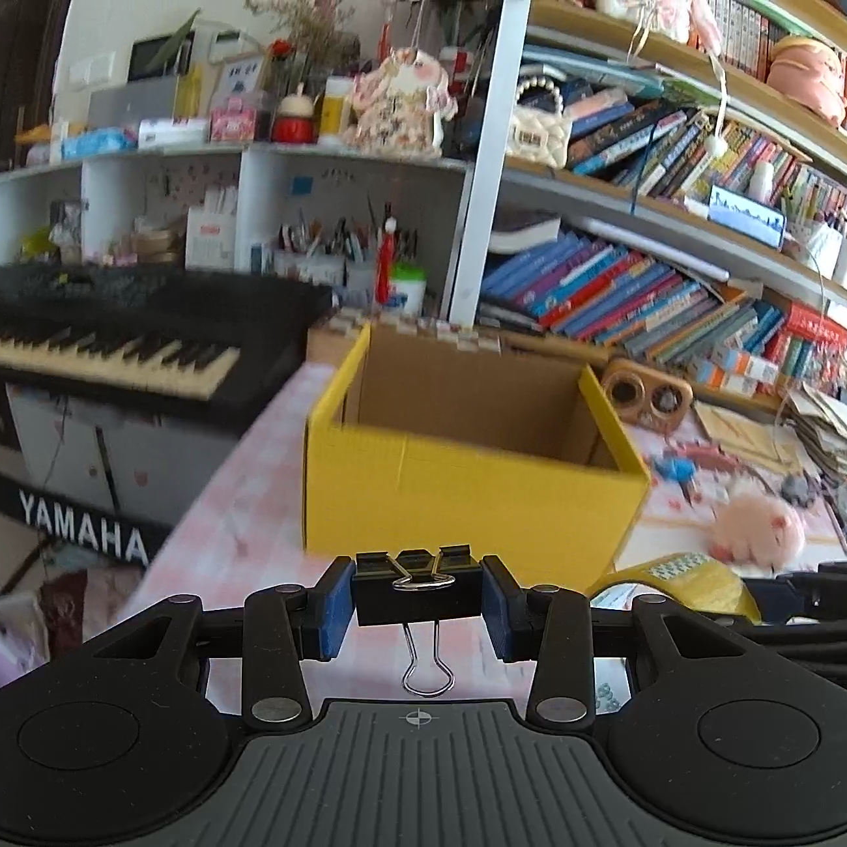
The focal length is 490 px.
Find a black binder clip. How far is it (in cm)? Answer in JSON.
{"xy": [418, 590], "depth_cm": 12.4}
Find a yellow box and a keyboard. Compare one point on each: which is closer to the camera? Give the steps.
Yellow box: at (472, 483), depth: about 31.8 cm
Keyboard: at (94, 326), depth: about 61.1 cm
Comparison: 31.8 < 61.1
Closer to the camera: yellow box
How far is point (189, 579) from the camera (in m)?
0.32
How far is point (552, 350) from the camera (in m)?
0.79
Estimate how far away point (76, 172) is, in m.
0.89
